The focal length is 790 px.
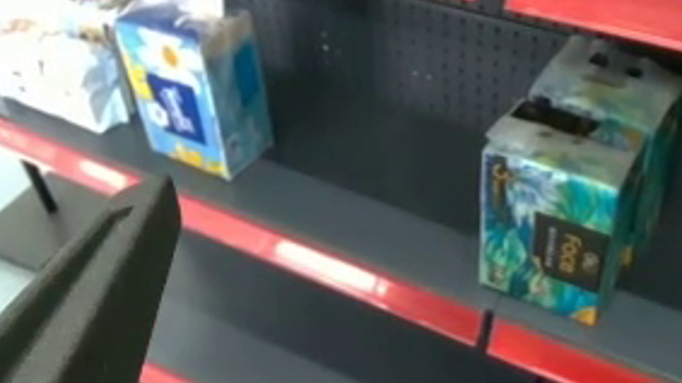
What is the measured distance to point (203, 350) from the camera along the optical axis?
1.22m

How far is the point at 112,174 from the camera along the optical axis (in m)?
1.01

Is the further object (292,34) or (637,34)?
(292,34)

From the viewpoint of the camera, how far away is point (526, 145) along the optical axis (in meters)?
0.69

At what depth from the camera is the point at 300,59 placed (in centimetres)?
110.3

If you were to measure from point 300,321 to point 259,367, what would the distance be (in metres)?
0.10

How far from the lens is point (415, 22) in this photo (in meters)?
0.96

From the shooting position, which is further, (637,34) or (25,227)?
(25,227)

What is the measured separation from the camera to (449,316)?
0.81 meters

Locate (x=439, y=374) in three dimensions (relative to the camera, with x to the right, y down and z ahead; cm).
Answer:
(14.7, 26.9, 114.4)

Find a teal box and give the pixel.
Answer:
(577, 184)

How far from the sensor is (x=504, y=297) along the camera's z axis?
80.1 cm

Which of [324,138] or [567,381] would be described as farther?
[324,138]

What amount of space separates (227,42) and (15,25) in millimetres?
347

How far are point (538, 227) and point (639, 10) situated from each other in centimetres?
26.2

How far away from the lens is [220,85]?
35.62 inches

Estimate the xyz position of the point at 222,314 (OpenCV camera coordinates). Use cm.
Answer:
(-18.3, 19.5, 127.2)

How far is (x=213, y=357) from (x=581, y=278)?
65.8 centimetres
